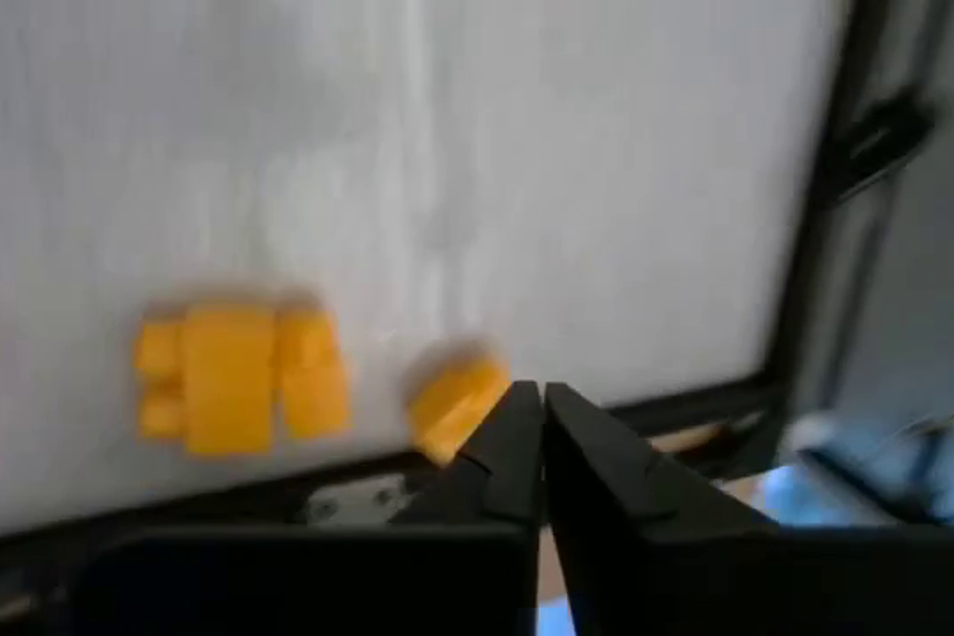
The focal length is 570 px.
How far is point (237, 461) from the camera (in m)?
0.308
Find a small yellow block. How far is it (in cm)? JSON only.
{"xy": [453, 405], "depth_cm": 30.7}
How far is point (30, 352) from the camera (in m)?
0.252
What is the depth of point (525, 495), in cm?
6.5
